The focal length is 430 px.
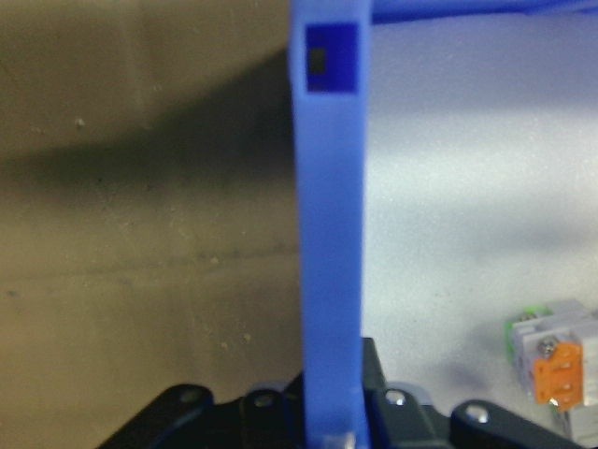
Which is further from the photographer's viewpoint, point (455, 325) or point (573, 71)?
point (455, 325)

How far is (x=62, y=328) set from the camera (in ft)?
0.745

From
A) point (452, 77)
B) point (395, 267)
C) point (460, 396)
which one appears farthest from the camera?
point (460, 396)

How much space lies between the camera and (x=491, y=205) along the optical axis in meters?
0.219

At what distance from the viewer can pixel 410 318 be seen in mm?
237

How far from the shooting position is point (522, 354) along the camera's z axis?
21.7 cm

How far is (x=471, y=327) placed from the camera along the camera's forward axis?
0.787ft

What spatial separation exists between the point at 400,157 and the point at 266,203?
69mm

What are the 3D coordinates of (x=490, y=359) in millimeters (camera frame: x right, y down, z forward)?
(107, 77, 247)

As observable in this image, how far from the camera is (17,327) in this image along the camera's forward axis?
0.225m

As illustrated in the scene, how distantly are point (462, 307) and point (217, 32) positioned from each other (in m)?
0.185

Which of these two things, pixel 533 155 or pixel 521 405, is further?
pixel 521 405

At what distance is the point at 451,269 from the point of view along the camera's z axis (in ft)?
0.750

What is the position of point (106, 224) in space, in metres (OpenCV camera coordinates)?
(-0.096, 0.000, 0.211)

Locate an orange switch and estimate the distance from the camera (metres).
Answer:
(561, 370), 0.206 metres

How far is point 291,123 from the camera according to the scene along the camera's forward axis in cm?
20.3

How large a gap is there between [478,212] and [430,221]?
0.025 m

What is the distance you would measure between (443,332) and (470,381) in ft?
0.124
